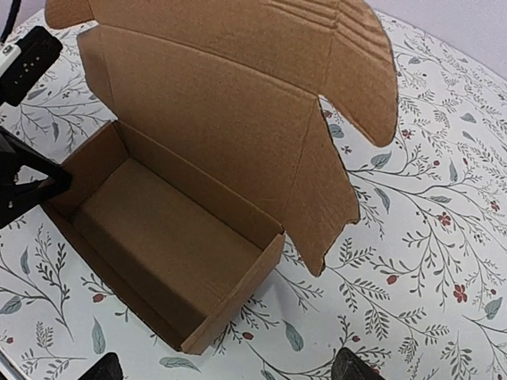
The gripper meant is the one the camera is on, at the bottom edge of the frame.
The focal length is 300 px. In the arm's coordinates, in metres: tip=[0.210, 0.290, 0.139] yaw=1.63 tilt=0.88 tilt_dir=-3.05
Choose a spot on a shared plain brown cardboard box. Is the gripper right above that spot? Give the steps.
Shared plain brown cardboard box: at (216, 161)
Where the gripper would land: (234, 357)
Offset right in the picture ≈ -0.005 m
Offset up in the picture ≈ 0.118 m
Picture right, in the arm's axes = (cos(yaw), sin(yaw)) = (cos(1.63), sin(1.63)) = (-0.059, 0.998)
Picture up, in the arm's axes = (-sin(yaw), cos(yaw)) = (-0.998, -0.059)
Move = offset right × picture right + offset up × picture up = -0.005 × (-0.059, 0.998) + 0.118 × (-0.998, -0.059) = (-0.117, -0.012) m
Goal = tip + move = (0.210, 0.290) + (-0.117, -0.012) = (0.093, 0.278) m
Length of the move = √((-0.117)² + (-0.012)²) = 0.118 m
Lined up (within 0.02 m)? 0.118 ≥ 0.02, so no
